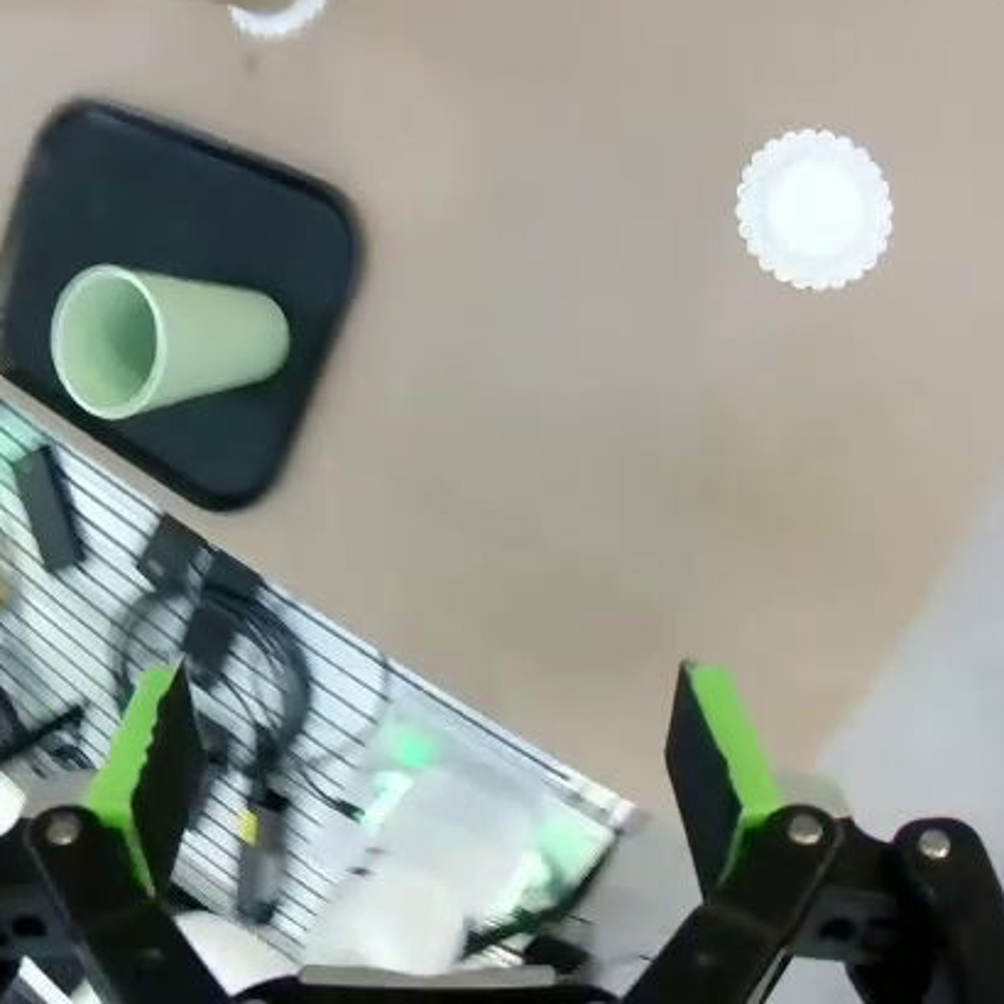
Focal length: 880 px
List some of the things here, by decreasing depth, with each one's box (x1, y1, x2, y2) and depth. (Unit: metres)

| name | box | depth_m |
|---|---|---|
| light green cup | [51, 264, 289, 421] | 0.552 |
| white paper doily | [735, 130, 894, 289] | 0.474 |

